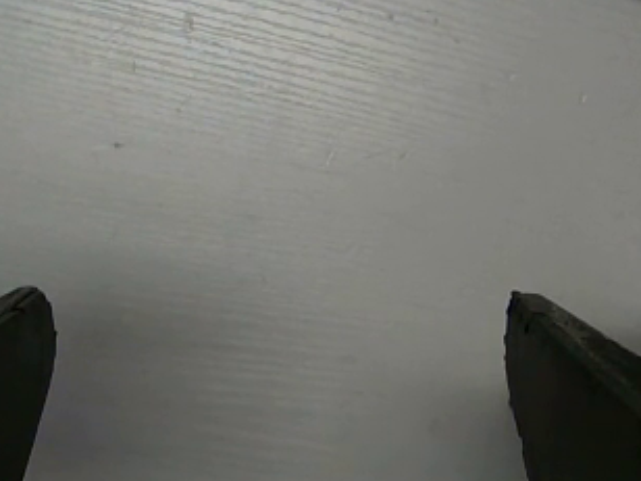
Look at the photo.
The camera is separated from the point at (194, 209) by 31.0 cm.
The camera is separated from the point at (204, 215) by 31.1 cm.
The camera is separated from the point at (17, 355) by 13.1 cm.
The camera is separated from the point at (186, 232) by 31.0 cm.
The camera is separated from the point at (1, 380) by 12.5 cm.
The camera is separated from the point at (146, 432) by 31.7 cm.
